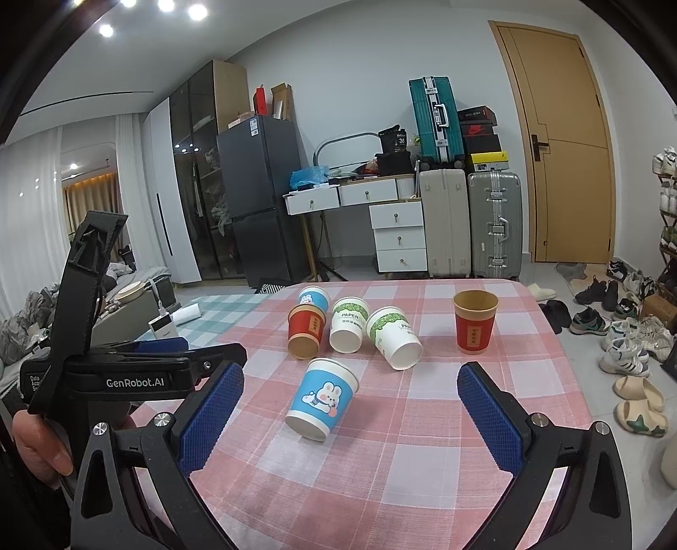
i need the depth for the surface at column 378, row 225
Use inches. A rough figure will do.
69 inches
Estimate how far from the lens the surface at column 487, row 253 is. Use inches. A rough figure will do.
61 inches
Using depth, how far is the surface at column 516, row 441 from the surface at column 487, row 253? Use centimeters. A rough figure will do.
174 centimeters
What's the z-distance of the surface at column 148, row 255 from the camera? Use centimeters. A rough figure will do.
260 centimeters
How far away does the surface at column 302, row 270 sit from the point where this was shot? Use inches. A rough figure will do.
90 inches
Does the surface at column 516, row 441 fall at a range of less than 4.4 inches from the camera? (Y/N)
Y
